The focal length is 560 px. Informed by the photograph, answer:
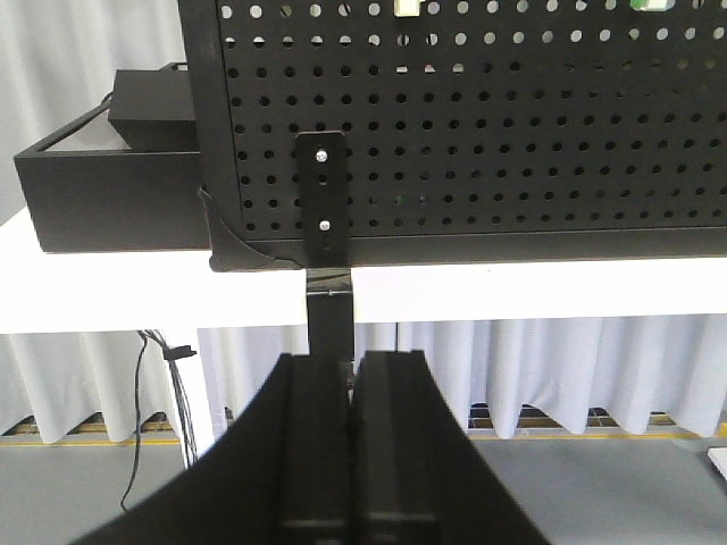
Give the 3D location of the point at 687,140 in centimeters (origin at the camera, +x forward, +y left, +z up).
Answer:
(34.1, -20.6, 6.6)

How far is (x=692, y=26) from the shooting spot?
313 millimetres

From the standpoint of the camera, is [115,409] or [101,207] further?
[115,409]

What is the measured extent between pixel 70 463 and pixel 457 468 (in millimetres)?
1475

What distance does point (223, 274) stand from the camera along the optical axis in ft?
1.239

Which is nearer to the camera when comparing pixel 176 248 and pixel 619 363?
pixel 176 248

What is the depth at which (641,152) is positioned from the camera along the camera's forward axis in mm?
344

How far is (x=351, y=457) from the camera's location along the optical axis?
0.271 ft

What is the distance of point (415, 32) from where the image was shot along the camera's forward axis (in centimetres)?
30.9

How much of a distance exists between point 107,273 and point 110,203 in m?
0.048

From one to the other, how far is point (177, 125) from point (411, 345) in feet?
2.946

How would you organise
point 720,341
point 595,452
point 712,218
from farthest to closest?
point 595,452 → point 720,341 → point 712,218

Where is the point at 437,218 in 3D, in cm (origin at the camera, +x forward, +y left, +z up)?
(36.1, -5.7, 1.9)

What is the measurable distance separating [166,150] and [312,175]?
10.9 centimetres

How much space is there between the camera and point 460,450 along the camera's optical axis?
81 mm

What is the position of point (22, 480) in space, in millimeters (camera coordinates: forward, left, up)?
(1266, 740, -526)

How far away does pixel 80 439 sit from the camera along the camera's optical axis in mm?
1362

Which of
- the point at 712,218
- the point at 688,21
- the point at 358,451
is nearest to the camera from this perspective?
the point at 358,451

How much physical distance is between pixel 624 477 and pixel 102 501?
1.152 metres

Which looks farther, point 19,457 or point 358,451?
point 19,457

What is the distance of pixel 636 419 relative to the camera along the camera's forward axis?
1.346m

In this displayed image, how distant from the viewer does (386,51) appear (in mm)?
314

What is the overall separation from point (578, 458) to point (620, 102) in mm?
1202
